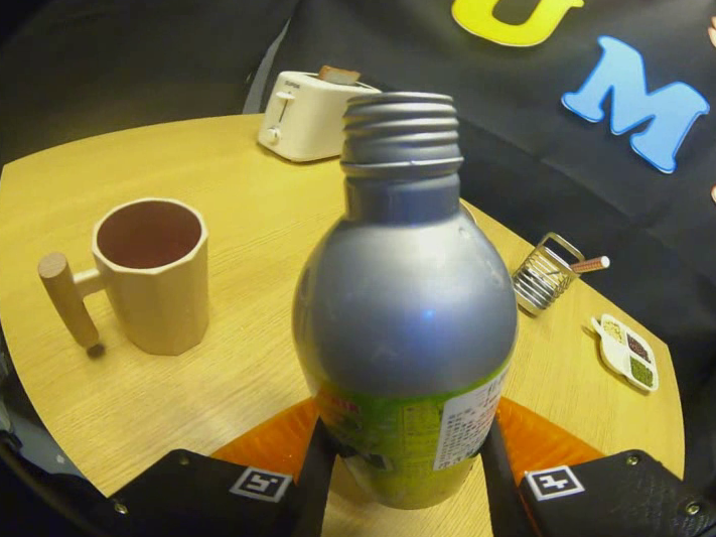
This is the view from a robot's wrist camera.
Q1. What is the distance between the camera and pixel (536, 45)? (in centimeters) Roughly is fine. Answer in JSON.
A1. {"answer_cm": 52}

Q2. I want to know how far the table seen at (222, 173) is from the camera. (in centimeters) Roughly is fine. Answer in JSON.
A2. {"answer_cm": 48}

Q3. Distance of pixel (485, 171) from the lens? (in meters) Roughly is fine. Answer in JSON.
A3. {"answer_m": 0.73}

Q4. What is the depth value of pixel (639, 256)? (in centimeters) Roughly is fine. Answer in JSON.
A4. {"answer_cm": 56}

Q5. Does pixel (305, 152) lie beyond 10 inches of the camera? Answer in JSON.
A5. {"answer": true}

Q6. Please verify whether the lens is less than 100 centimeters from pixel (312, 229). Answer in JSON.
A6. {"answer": true}

